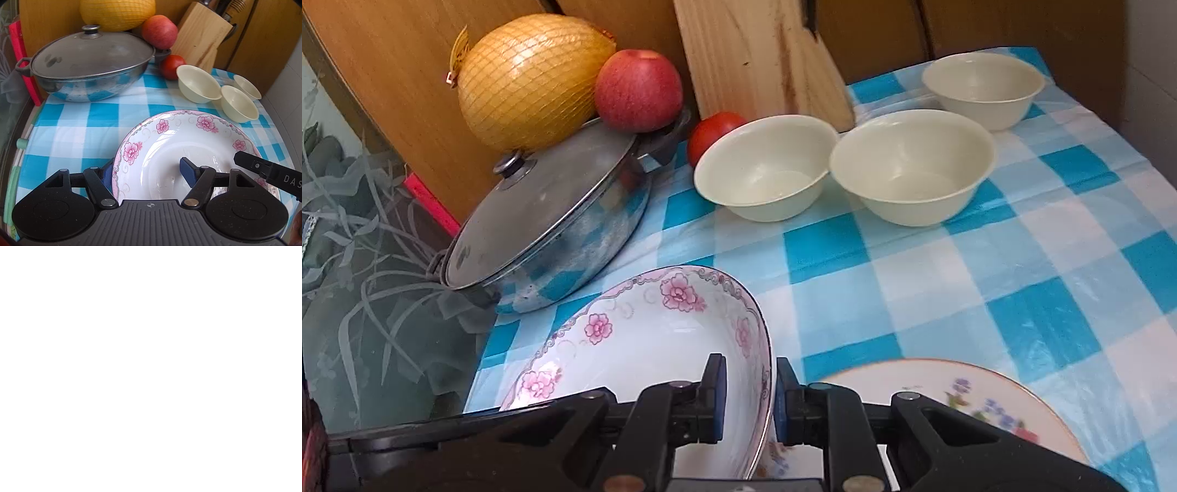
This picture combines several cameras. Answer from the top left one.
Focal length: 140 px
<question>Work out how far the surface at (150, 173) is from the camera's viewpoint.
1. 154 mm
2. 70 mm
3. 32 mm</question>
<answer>1. 154 mm</answer>
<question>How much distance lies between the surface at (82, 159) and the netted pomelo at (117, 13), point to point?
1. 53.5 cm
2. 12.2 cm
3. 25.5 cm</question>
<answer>3. 25.5 cm</answer>
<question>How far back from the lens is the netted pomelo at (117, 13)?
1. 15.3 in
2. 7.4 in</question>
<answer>2. 7.4 in</answer>
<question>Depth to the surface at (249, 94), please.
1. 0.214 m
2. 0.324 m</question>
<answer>2. 0.324 m</answer>
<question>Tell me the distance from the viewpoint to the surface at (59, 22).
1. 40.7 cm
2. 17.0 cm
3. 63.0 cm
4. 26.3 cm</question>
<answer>4. 26.3 cm</answer>
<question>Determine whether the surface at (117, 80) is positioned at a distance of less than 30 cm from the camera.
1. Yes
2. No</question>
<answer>1. Yes</answer>
